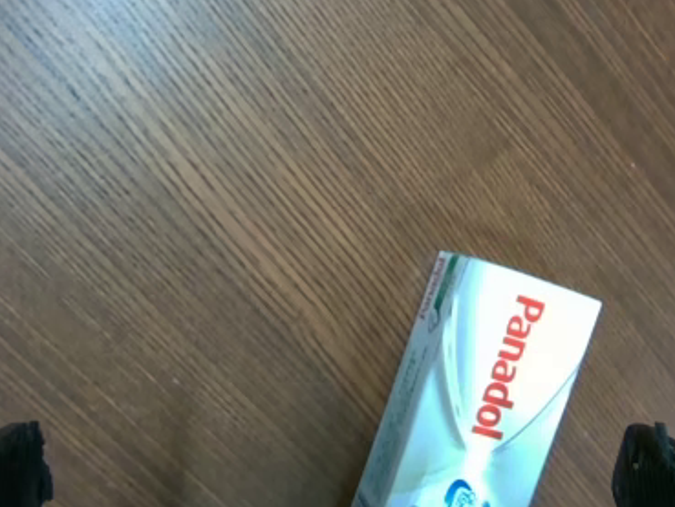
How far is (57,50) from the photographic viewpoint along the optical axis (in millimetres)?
181

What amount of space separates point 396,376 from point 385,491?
0.039 metres

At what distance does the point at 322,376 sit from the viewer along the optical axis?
20.6cm

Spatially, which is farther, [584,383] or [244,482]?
[584,383]

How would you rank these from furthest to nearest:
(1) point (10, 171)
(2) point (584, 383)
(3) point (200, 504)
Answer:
(2) point (584, 383)
(3) point (200, 504)
(1) point (10, 171)

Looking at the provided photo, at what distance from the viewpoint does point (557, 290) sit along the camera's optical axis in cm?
19.3

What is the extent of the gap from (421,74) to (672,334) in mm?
140

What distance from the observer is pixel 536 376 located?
0.637 feet

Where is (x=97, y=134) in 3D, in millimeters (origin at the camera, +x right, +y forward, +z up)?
(-75, 185, 37)

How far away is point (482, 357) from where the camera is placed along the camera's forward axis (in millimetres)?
190

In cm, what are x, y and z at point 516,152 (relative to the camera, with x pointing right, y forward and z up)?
(6.4, 21.1, 3.6)

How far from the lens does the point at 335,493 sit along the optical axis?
21.1 cm

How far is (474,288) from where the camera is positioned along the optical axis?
0.617 ft

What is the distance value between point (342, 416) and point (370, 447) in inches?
0.61

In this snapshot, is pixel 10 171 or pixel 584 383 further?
pixel 584 383

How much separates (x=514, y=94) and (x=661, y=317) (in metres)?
0.104

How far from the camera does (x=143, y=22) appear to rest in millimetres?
185

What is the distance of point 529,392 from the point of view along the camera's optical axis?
0.637 feet

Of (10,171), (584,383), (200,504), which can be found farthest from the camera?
(584,383)

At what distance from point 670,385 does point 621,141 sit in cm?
9.7

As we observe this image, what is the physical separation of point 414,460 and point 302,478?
43 mm

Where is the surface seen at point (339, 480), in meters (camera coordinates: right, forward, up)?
(0.001, 0.211, -0.080)
